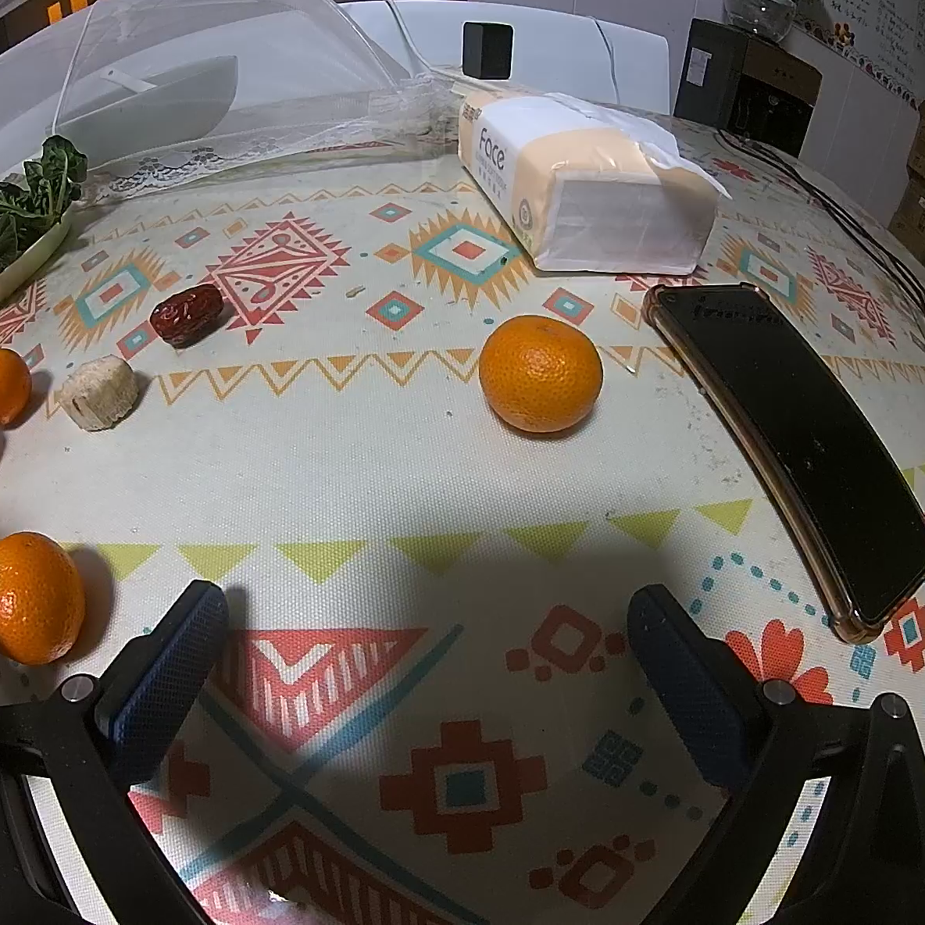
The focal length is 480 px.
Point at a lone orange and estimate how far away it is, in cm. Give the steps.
Location: (541, 373)
Endpoints: (478, 375), (602, 375)
Apparent size = 602 - 478 = 124 px
Actual size ≈ 3.5 cm
Distance = focal length × actual size / apparent size = 480 × 3.5 / 124 = 13.5 cm
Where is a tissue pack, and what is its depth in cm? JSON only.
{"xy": [583, 191], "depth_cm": 16.1}
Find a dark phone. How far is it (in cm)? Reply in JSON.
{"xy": [801, 449], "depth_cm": 12.6}
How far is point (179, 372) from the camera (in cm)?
16.3
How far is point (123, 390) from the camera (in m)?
0.145
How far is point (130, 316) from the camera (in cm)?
18.6
